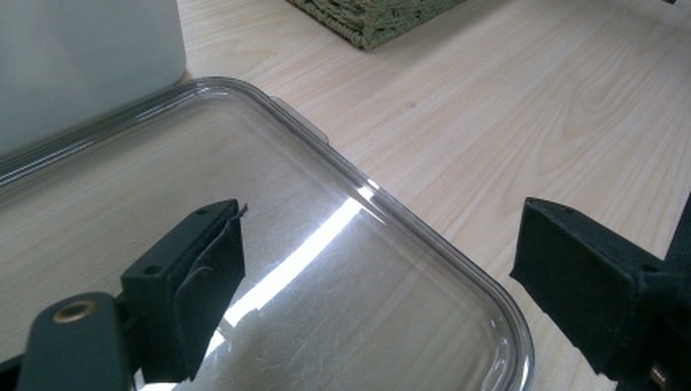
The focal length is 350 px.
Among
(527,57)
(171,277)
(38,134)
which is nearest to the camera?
(171,277)

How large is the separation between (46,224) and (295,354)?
11.0 cm

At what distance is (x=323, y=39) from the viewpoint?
9.24 inches

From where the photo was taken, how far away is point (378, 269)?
0.483ft

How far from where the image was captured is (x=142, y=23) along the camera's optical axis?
0.15 metres

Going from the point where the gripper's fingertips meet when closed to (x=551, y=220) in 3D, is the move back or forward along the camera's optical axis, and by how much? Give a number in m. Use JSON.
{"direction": "back", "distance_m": 0.039}

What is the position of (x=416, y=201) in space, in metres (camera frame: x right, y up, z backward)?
(0.035, -0.003, -0.171)

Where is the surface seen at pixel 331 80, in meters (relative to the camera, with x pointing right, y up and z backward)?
(-0.008, 0.069, -0.212)

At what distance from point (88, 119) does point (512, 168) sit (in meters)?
0.21

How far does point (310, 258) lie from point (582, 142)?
0.605 feet

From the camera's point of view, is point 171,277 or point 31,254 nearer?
point 171,277

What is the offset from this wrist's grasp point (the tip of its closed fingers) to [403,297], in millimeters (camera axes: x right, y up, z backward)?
(13, -35, -29)

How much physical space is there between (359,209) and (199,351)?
10.2 centimetres

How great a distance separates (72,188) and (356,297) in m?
0.13

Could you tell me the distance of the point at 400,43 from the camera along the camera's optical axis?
246mm

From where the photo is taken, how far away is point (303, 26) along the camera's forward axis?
0.788 feet

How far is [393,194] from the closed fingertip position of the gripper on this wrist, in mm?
60

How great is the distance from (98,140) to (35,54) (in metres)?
0.04

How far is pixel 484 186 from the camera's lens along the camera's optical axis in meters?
0.18

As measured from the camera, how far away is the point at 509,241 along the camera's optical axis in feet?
0.54

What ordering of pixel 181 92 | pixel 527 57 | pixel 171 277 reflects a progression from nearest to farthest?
pixel 171 277 → pixel 181 92 → pixel 527 57

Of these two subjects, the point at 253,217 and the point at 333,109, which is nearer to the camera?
the point at 253,217

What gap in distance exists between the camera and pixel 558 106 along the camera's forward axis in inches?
9.14

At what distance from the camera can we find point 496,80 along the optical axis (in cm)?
23.8

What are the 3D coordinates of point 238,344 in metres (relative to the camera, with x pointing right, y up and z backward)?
(-0.037, -0.053, -0.123)

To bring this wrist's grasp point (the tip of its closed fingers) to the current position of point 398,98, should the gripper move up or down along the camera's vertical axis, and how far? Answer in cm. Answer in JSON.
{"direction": "up", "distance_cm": 6.5}

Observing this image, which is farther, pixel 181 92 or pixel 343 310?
pixel 181 92
